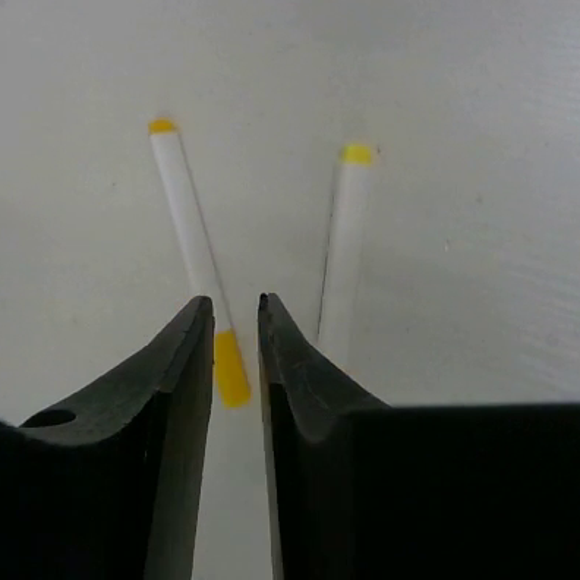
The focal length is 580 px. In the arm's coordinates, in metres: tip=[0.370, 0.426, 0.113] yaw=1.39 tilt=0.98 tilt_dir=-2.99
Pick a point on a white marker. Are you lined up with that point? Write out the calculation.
White marker: at (163, 132)
Where the gripper would land if lowered straight down: (331, 289)
Offset right in the image ≈ -0.073 m
Offset up in the image ≈ 0.064 m
Image right, in the arm's axes = (cos(yaw), sin(yaw)) = (cos(1.39), sin(1.39)) = (0.180, 0.984)
Image up, in the arm's axes = (-sin(yaw), cos(yaw)) = (-0.984, 0.180)
Move = offset right * image right + offset up * image up = -0.073 * (0.180, 0.984) + 0.064 * (-0.984, 0.180) = (-0.076, -0.060) m
New position = tip + move = (0.370, 0.426) + (-0.076, -0.060) = (0.294, 0.366) m
Distance to move = sqrt((-0.076)^2 + (-0.060)^2) = 0.097 m
Lined up (within 0.02 m)? 0.097 >= 0.02, so no
